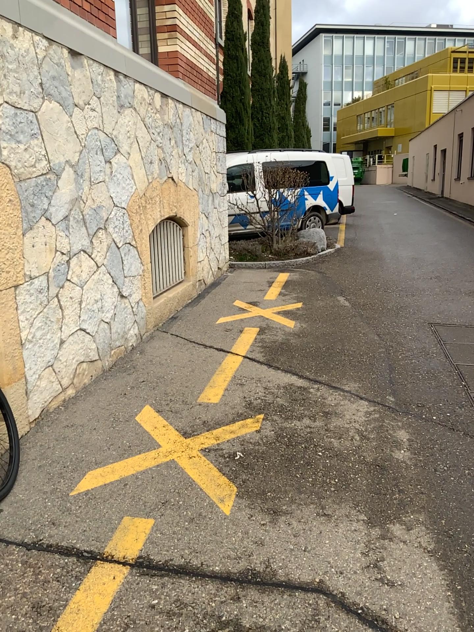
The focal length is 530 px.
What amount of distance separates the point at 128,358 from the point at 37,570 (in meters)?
2.47

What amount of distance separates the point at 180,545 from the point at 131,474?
0.54 m

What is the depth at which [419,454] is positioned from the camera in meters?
2.88

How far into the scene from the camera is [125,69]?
4.27m

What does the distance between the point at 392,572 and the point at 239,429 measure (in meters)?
0.90

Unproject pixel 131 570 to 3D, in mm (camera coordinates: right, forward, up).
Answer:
(-417, 2084, -1036)

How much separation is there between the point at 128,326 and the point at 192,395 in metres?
1.21

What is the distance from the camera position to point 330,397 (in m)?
3.63

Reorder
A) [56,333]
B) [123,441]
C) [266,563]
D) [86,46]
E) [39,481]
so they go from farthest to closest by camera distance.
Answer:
[86,46] > [56,333] > [123,441] > [39,481] > [266,563]

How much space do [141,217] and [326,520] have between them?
10.5 ft

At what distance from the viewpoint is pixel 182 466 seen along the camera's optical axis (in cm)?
259

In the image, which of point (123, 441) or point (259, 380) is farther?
point (259, 380)

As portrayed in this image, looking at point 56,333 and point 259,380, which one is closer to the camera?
point 56,333

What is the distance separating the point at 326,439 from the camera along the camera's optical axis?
3.05 meters

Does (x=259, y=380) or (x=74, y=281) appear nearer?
(x=74, y=281)

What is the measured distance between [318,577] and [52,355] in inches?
83.9

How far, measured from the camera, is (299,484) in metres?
2.61

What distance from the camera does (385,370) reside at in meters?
4.12

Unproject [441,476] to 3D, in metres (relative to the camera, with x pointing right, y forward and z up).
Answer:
(1.04, 2.66, -0.85)

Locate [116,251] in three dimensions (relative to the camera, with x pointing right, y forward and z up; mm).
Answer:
(-973, 4266, 464)

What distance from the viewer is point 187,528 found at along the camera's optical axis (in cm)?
231

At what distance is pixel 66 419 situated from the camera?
129 inches

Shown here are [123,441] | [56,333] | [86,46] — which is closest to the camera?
[123,441]
